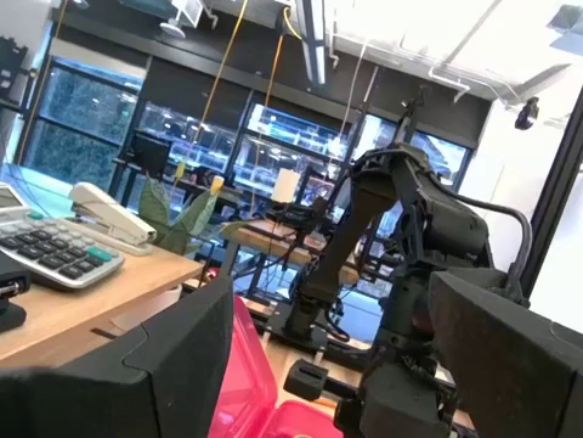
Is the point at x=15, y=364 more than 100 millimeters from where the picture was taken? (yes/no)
yes
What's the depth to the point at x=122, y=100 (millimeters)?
About 3787 millimeters.
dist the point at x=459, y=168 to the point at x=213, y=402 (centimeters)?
Somewhere around 461.1 centimeters.
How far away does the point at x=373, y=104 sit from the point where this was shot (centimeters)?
407.6 centimeters, roughly.
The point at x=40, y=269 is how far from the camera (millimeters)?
Close to 306 millimeters.
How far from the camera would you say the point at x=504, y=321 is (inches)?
It's 2.9 inches away.
